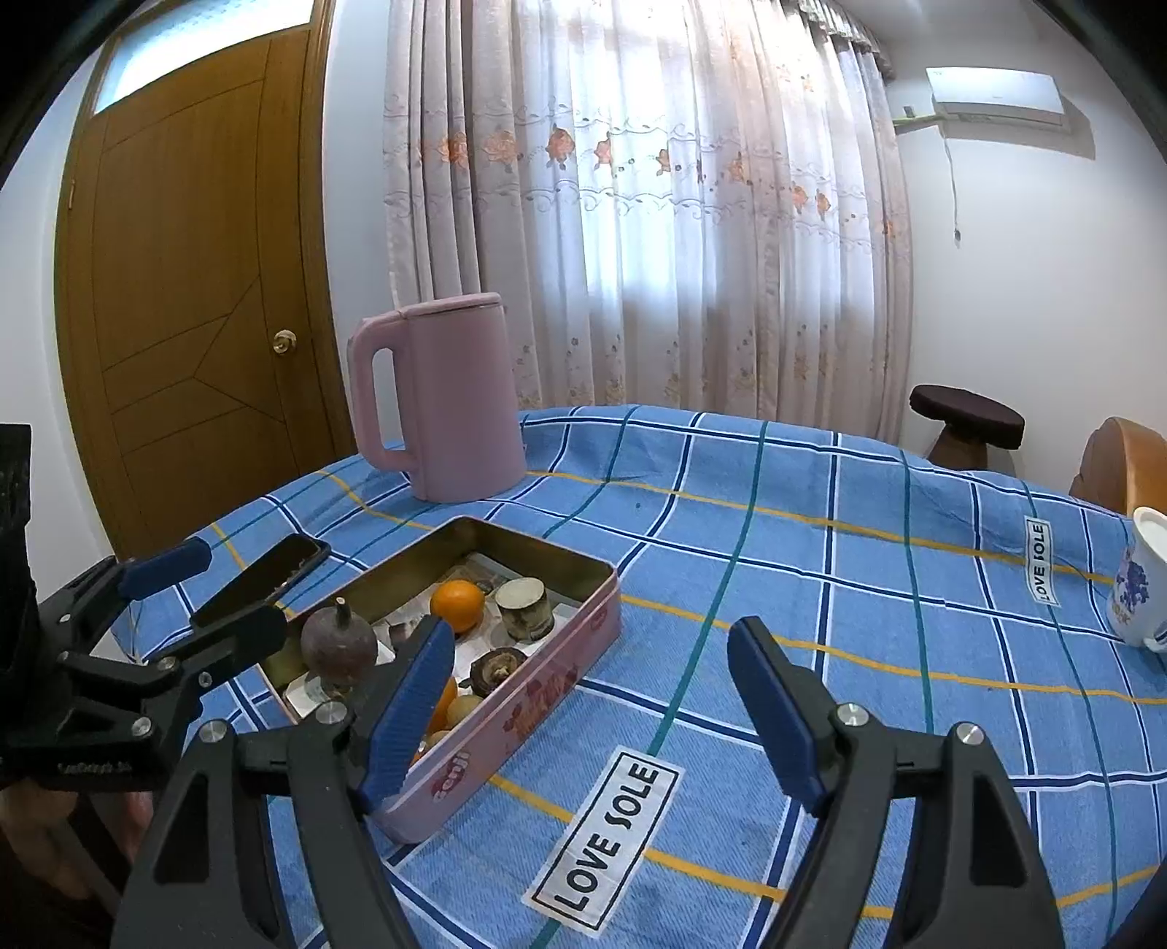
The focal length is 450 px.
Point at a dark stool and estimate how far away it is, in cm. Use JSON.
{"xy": [966, 426], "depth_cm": 138.9}
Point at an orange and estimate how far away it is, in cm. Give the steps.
Pixel: (456, 601)
Edges: (438, 586), (479, 621)
Span in the image = sqrt((479 - 438)**2 + (621 - 586)**2) = 54 px
Physical span ~ 3.6 cm
Distance from the camera = focal length * physical span / span in the image = 450 * 3.6 / 54 = 30.0 cm
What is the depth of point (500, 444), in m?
0.476
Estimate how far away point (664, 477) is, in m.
0.455
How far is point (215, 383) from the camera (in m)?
0.758
